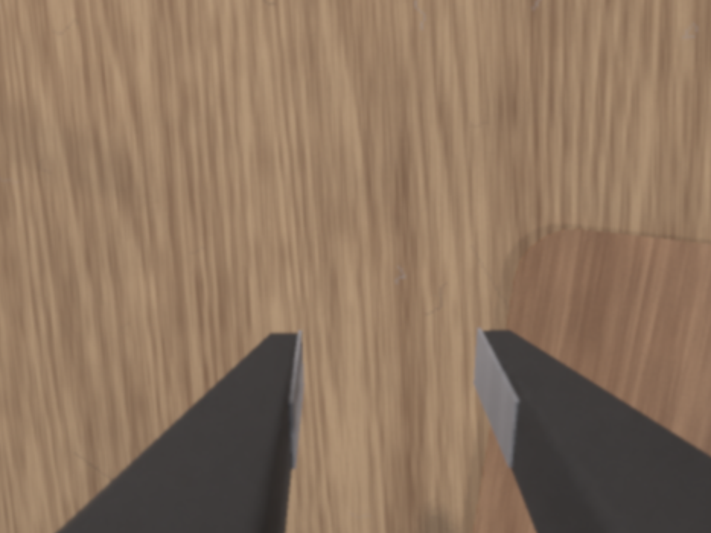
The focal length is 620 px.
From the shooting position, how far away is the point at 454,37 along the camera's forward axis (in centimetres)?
17.9

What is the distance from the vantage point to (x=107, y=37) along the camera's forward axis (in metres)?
0.190

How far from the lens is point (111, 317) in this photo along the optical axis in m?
0.199

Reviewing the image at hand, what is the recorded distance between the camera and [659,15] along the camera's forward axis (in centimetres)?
17.3

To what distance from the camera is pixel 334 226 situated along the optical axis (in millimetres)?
188

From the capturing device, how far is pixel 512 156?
0.591ft

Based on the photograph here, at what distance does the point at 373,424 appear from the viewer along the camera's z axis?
0.630 ft
